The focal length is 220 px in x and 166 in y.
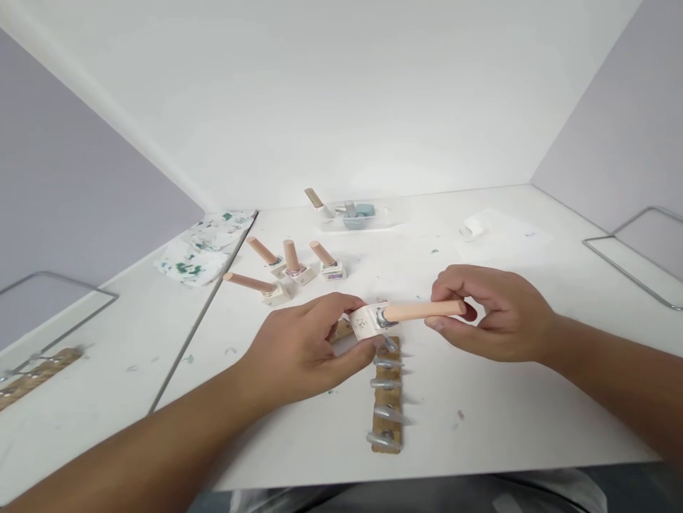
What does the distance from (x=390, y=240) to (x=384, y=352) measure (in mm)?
221

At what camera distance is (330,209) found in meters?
0.452

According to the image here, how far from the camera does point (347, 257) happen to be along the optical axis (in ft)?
1.172

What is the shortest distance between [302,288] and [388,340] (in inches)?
6.14

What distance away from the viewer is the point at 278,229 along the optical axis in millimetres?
449

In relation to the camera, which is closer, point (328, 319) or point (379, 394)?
point (328, 319)

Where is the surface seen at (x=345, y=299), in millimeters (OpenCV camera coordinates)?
(4, 45, 181)

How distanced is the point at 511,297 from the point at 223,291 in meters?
0.361

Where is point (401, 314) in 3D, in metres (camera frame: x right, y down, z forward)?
(0.045, 0.057, 0.160)

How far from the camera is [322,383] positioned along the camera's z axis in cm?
15.9

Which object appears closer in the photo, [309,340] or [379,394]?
[309,340]

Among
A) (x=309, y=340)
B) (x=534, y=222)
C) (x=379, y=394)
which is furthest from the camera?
(x=534, y=222)

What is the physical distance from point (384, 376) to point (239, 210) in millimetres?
476

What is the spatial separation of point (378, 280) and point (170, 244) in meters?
0.350

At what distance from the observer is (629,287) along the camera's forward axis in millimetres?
225

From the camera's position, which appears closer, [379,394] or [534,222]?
[379,394]

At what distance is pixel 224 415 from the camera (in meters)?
0.168

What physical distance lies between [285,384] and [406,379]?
126 mm

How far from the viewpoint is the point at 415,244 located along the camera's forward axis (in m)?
0.350

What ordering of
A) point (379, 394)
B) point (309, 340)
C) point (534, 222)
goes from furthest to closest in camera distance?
point (534, 222)
point (379, 394)
point (309, 340)

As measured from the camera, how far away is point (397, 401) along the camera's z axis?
20.0 cm

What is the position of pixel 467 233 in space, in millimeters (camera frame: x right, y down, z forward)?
(208, -50, 345)

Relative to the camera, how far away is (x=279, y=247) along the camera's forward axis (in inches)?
16.35
